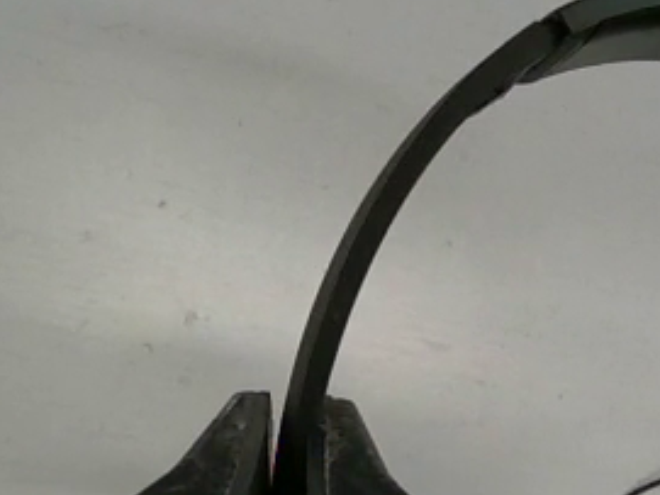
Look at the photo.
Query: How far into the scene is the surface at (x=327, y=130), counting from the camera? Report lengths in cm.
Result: About 40.0 centimetres from the camera.
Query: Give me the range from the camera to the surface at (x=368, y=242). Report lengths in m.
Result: Around 0.129 metres.
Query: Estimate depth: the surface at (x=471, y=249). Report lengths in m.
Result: Depth: 0.410 metres.
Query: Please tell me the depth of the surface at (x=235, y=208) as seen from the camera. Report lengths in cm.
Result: It's roughly 38.1 centimetres from the lens.
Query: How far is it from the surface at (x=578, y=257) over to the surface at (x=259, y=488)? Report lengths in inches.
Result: Around 13.4 inches.
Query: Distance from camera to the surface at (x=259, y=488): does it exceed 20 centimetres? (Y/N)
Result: N
